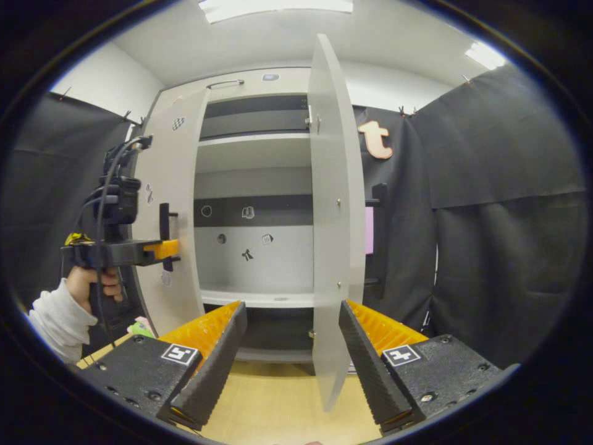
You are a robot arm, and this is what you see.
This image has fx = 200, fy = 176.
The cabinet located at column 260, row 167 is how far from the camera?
0.664 m

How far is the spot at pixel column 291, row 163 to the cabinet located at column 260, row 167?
0.113 m

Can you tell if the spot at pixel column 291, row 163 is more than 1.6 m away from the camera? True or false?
false

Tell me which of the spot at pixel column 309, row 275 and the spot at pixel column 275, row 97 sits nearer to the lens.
the spot at pixel column 275, row 97

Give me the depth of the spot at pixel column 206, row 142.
0.417 m

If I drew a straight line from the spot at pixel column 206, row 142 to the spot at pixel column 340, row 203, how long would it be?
0.401 m

